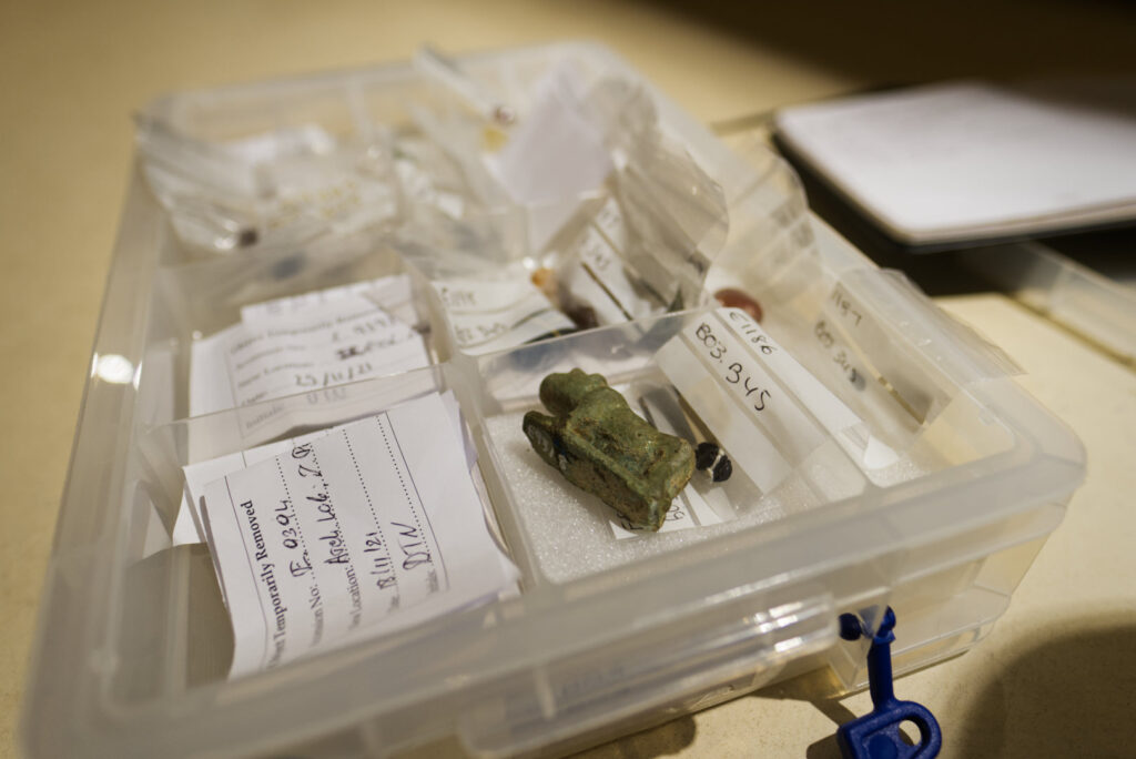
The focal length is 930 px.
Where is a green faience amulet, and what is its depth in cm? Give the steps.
Pixel: (609, 446)
Edge pixels: (540, 392), (672, 496)
Size in the image = sqrt((672 - 540)**2 + (496 - 392)**2) = 168 px
True size ~ 3.5 cm
Distance from the camera = focal length * true size / size in the image = 930 * 3.5 / 168 = 19.4 cm
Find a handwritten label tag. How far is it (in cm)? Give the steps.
Pixel: (350, 537)
Edge pixels: (223, 591), (473, 485)
Size in the image = sqrt((473 - 223)**2 + (591 - 485)**2) = 272 px
True size ~ 5.5 cm
Distance from the camera = focal length * true size / size in the image = 930 * 5.5 / 272 = 18.8 cm
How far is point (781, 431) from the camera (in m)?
0.199
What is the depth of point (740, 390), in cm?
20.6
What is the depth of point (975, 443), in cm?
19.5
